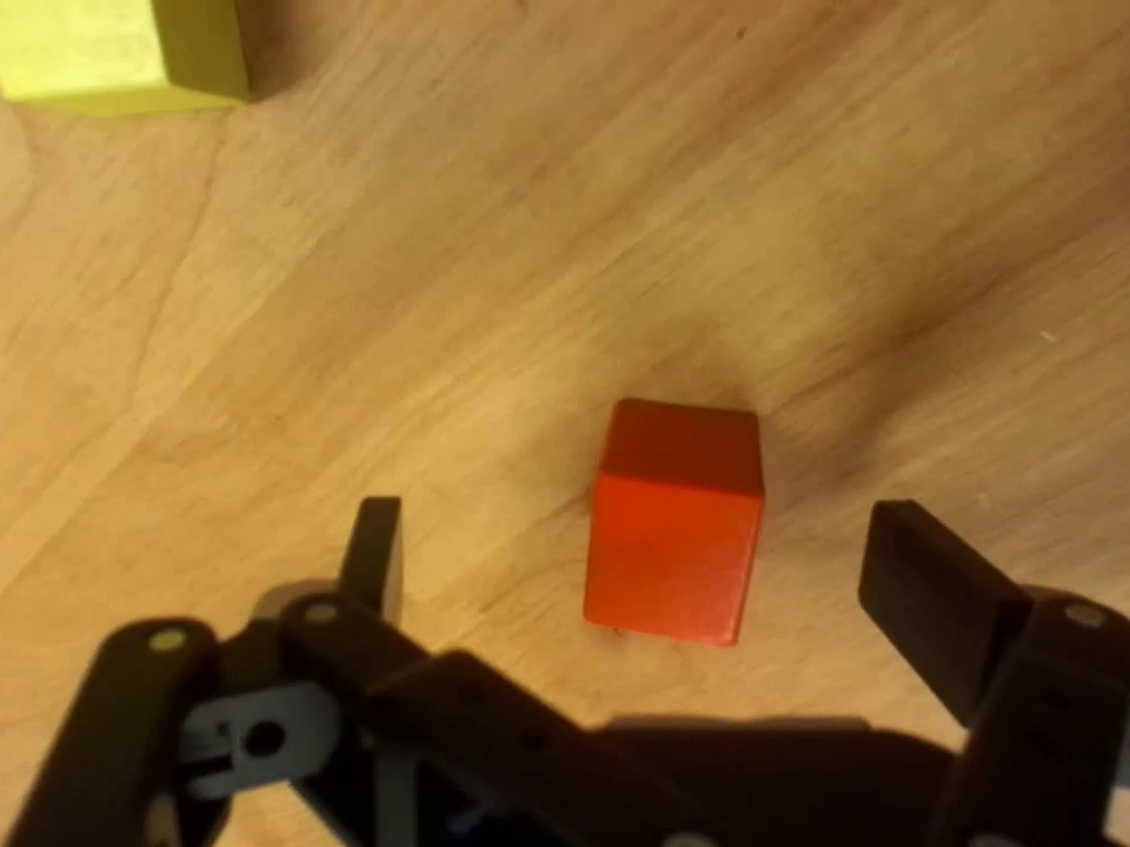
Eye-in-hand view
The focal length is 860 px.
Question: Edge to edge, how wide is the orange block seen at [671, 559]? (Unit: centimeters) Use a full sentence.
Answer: A grasp on the orange block seen at [671, 559] requires a jaw opening of about 2.8 cm.

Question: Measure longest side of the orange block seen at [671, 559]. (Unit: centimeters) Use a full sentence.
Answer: At full length, the orange block seen at [671, 559] measures close to 4.4 cm.

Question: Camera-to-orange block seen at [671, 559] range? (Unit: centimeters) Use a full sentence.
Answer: The distance between the lens and the orange block seen at [671, 559] is 15.1 cm.

